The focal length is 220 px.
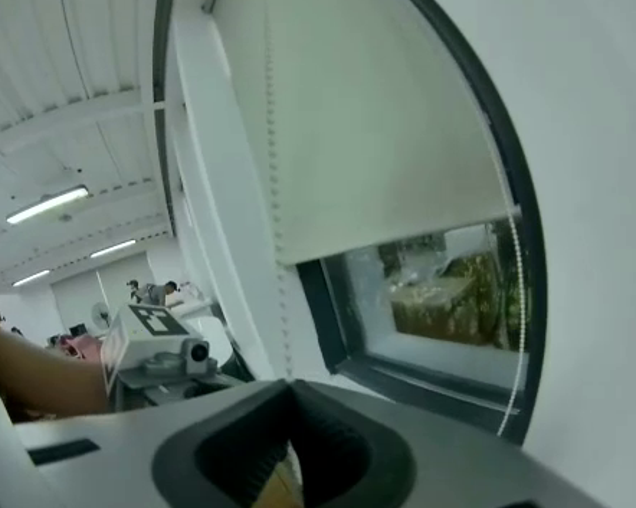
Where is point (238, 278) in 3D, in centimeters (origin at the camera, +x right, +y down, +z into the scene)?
(-28.1, 8.4, 72.9)

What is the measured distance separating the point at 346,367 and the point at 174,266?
19.475 ft

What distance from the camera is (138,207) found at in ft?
11.126

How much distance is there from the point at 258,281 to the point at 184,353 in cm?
61.6

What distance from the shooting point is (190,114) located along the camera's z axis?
0.716 m

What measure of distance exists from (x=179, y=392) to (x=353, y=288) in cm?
94.4

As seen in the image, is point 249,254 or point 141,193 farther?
point 141,193

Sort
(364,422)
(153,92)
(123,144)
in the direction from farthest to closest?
(123,144)
(153,92)
(364,422)

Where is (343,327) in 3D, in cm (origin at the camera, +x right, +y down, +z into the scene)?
(12.1, 33.8, 97.3)

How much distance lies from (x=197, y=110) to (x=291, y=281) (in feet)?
2.604

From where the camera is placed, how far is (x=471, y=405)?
490 mm

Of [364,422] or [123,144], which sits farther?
[123,144]

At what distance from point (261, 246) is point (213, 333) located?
1.265m

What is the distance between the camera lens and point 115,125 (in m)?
1.526

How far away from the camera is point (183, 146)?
1.499 metres

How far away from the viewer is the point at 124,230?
12.600 ft

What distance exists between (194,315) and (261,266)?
2019 millimetres

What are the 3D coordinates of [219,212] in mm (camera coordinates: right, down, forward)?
(-346, -153, 719)

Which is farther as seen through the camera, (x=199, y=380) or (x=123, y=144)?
(x=123, y=144)

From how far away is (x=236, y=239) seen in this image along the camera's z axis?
74.3cm

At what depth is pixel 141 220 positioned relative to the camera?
401.8 cm

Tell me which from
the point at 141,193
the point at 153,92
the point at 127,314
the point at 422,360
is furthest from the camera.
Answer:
the point at 141,193

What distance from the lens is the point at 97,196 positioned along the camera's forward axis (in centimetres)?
236.2
